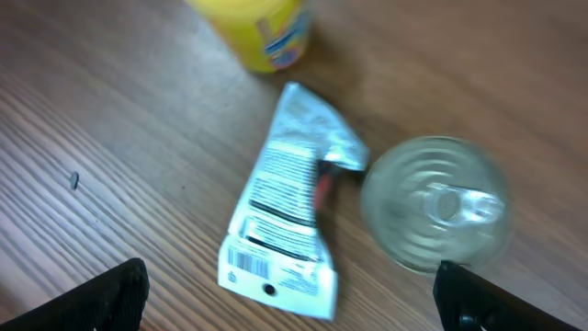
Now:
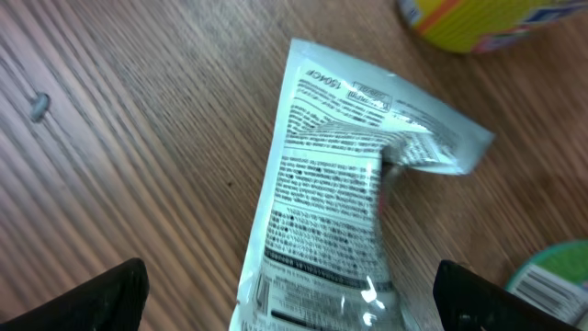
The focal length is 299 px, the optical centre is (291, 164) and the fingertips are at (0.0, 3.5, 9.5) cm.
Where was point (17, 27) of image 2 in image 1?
[47, 137]
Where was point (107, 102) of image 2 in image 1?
[107, 166]
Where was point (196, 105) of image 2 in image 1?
[153, 151]
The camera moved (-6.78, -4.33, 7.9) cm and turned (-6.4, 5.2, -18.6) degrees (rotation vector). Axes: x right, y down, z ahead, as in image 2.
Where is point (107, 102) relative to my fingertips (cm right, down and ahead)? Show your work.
Match in image 1: (107, 166)
Lens distortion: small
Corrected for the turn = (107, 166) rotated by (6.4, -5.2, 18.6) degrees = (80, 64)
Shift in y = 64 − 102 = -38 px
Pixels from centre = 64 − 164 = -100 px
Depth = (focal length × move down − pixels from centre × move ahead) / shift = (299 × (-4.33) − (-100) × 7.9) / (-38) = (-1294.67 − (-790)) / (-38) = -504.67 / (-38) = 13.3 cm
Right of the camera = (x − centre x) × depth / focal length = (107 − 291) × 13.3 / 299 = -8.2 cm
Down from the camera = (y − centre y) × depth / focal length = (102 − 164) × 13.3 / 299 = -2.8 cm
Offset = (right, down, depth) − fingertips = (-8.2, -2.8, 13.3) − (0.0, 3.5, 9.5) = (-8.2, -6.3, 3.8) cm
Between the fingers? no
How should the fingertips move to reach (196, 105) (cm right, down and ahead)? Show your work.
Match in image 1: (153, 151)
Lens distortion: small
Corrected for the turn = (153, 151) rotated by (6.4, -5.2, 18.6) degrees = (134, 65)
Shift in x = 134 − 196 = -62 px
Pixels from centre = 134 − 291 = -157 px
Depth = (focal length × move right − pixels from centre × move ahead) / shift = (299 × (-6.78) − (-157) × 7.9) / (-62) = (-2027.22 − (-1240.3)) / (-62) = -786.92 / (-62) = 12.7 cm
Right of the camera = (x − centre x) × depth / focal length = (196 − 291) × 12.7 / 299 = -4.0 cm
Down from the camera = (y − centre y) × depth / focal length = (105 − 164) × 12.7 / 299 = -2.5 cm
Offset = (right, down, depth) − fingertips = (-4.0, -2.5, 12.7) − (0.0, 3.5, 9.5) = (-4.0, -6.0, 3.2) cm
Between the fingers? no
